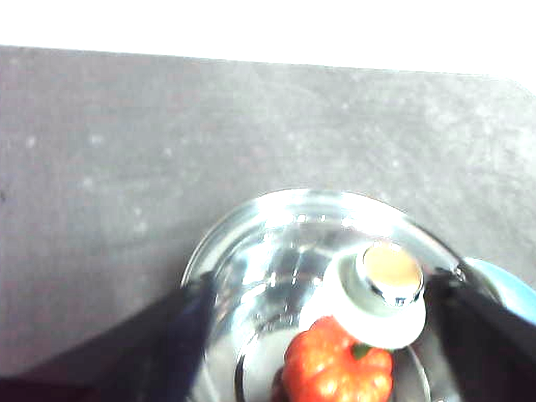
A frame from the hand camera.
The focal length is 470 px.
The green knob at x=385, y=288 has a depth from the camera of 26.9cm.
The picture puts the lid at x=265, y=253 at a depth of 37.3cm.
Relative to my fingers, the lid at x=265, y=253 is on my left.
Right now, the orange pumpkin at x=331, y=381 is 20.5cm from the gripper tips.
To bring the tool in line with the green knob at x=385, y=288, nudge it right.
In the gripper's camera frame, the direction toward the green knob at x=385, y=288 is down.
